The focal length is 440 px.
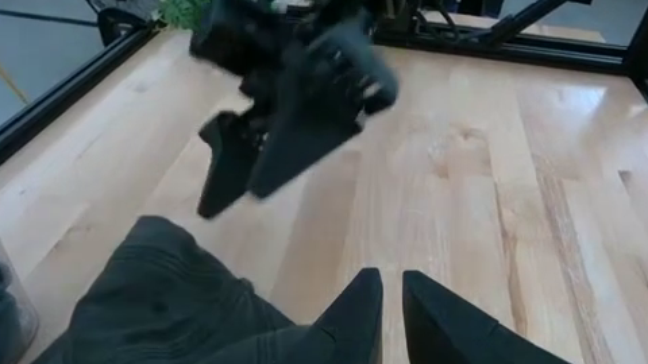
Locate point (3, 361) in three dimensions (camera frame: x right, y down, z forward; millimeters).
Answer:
(-202, 114, 277)

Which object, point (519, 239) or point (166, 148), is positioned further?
point (166, 148)

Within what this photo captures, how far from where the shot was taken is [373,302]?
0.083m

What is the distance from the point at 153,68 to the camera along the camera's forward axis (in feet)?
2.000

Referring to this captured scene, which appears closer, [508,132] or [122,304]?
[122,304]

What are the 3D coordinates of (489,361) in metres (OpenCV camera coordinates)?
(0.023, 0.025, 0.059)

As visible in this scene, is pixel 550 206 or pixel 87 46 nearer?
pixel 550 206

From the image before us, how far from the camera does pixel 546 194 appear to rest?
43.6 centimetres

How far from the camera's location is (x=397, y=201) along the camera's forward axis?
0.421 metres

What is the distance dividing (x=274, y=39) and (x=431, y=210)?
0.213 metres

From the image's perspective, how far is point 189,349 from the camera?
0.945ft

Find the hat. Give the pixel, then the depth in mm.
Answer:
[166,304], 302 mm

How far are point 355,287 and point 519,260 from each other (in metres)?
0.323

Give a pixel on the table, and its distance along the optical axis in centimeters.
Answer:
[281,250], 37.1 centimeters

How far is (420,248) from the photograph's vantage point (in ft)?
1.234

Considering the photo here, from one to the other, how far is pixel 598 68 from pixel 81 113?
72.0cm

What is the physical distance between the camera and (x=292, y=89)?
266mm

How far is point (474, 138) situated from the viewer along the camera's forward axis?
51.0 centimetres

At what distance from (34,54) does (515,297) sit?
301.1 cm
